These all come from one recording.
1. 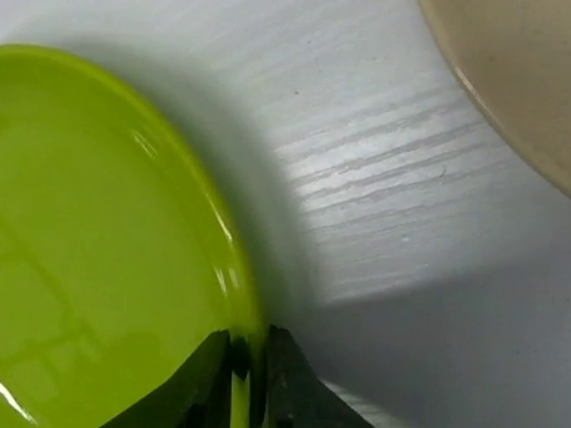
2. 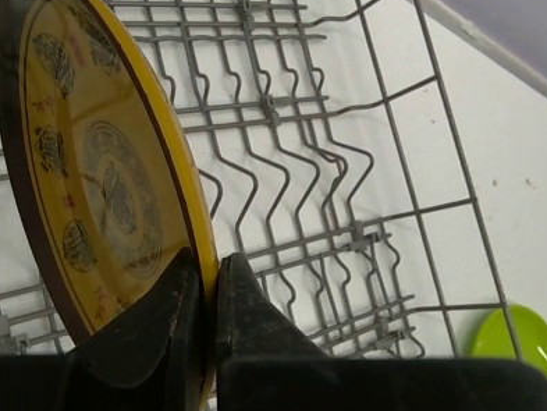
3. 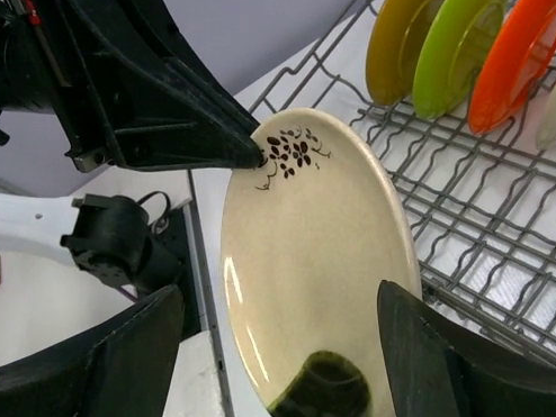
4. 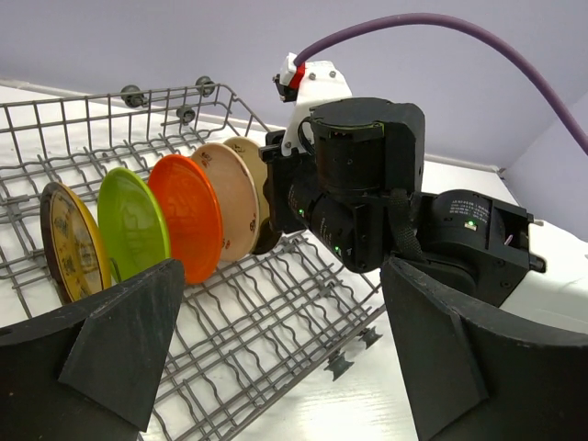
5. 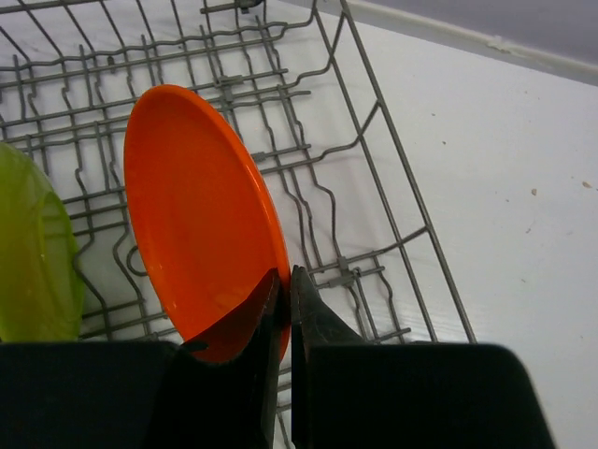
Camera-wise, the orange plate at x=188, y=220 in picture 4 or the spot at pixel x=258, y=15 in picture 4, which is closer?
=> The orange plate at x=188, y=220 in picture 4
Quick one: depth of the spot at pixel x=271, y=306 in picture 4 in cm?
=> Approximately 47 centimeters
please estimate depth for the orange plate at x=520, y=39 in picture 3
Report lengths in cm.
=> Approximately 33 centimeters
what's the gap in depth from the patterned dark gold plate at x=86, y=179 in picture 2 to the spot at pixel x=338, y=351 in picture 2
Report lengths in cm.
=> Approximately 24 centimeters
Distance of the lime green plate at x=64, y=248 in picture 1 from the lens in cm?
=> Approximately 17 centimeters
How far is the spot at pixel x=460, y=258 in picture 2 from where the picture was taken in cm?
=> Approximately 54 centimeters
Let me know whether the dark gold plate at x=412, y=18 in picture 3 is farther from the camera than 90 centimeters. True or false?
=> False
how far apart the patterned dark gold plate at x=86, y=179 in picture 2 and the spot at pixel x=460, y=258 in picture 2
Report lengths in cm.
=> Approximately 43 centimeters
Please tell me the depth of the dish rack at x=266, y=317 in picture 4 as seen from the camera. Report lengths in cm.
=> Approximately 45 centimeters
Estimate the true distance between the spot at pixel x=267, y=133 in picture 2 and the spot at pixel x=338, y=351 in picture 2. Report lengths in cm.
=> Approximately 18 centimeters
